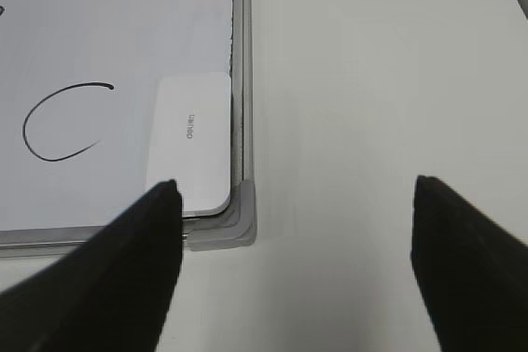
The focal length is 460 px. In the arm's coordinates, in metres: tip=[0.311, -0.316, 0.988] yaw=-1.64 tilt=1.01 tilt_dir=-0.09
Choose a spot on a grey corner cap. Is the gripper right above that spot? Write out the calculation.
Grey corner cap: pixel (230, 229)
Spot straight below the gripper: (279, 336)
Error right in the picture: about -0.035 m
Error up in the picture: about 0.070 m
Picture right, in the arm's axes = (cos(yaw), sin(yaw)) = (cos(-1.64), sin(-1.64)) = (-0.069, -0.998)
Picture up, in the arm's axes = (-sin(yaw), cos(yaw)) = (0.998, -0.069)
Move = error right * picture right + error up * picture up = -0.035 * (-0.069, -0.998) + 0.070 * (0.998, -0.069) = (0.072, 0.030) m
Target = tip + move = (0.311, -0.316) + (0.072, 0.030) = (0.383, -0.286) m
Length of the move = sqrt(0.072^2 + 0.030^2) = 0.078 m
Lined up (within 0.02 m)? 0.078 >= 0.02, so no
